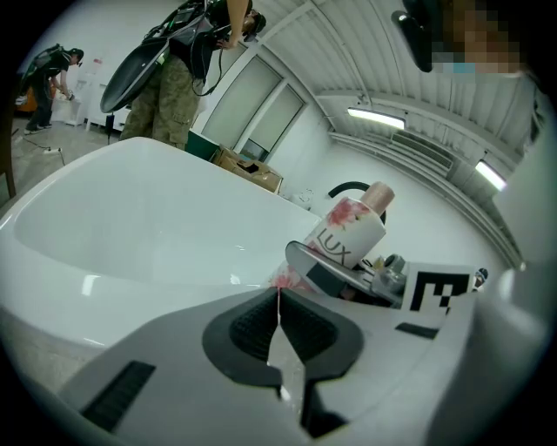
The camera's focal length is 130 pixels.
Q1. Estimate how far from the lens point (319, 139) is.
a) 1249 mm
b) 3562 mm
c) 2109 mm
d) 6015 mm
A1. b) 3562 mm

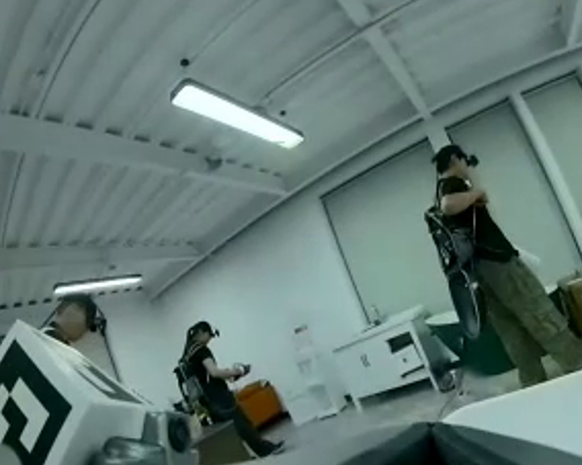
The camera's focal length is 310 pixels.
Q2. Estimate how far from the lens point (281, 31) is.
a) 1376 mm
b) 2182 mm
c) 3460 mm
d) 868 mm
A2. b) 2182 mm

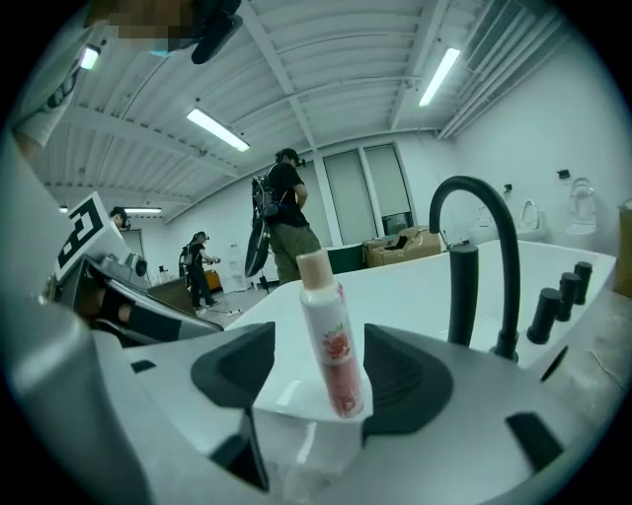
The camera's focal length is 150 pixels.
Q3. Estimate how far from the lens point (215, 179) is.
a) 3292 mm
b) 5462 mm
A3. a) 3292 mm

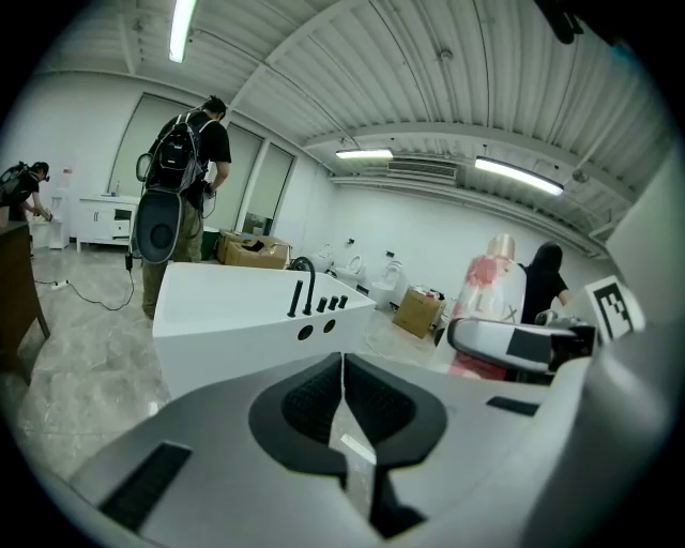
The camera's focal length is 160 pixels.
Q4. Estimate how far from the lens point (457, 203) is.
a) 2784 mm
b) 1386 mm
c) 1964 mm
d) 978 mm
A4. a) 2784 mm

